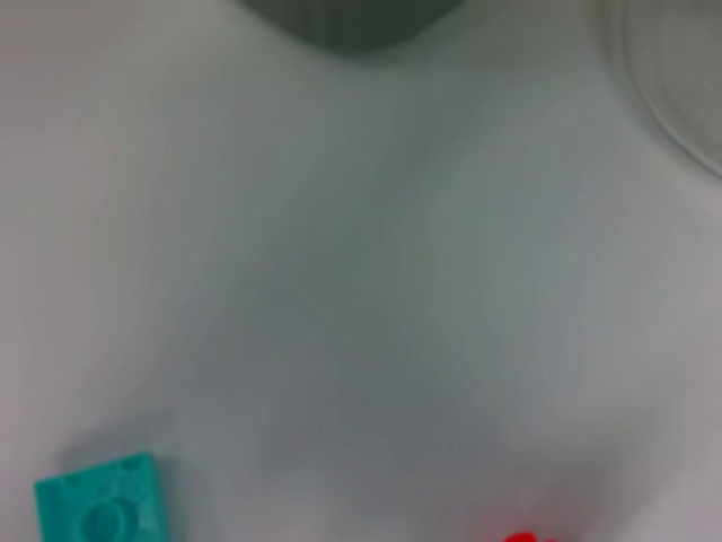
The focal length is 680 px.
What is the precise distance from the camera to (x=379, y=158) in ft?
0.777

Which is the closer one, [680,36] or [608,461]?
[608,461]

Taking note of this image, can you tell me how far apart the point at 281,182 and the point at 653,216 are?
0.126m

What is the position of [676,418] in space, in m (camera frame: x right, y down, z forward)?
(0.095, 0.045, 0.213)

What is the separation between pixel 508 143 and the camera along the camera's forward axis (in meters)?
0.239

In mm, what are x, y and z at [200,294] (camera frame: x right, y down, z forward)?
(-55, 7, 222)

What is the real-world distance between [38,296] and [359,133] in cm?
11.8

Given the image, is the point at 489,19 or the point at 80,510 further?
the point at 489,19

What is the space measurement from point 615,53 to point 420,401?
143 millimetres

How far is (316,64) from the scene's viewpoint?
24.7 centimetres

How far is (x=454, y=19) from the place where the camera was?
25.2 cm

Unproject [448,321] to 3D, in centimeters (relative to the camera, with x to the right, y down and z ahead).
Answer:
(2.6, 1.6, 22.0)

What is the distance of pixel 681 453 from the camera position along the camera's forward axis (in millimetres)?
210

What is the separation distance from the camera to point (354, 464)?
0.681 feet

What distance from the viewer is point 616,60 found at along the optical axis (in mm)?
247

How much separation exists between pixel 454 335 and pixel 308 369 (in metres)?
0.048

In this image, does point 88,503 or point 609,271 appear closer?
point 88,503

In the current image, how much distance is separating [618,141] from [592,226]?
33mm

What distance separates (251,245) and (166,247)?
0.091 ft

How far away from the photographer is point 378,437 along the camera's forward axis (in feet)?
0.688

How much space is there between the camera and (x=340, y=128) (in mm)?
240
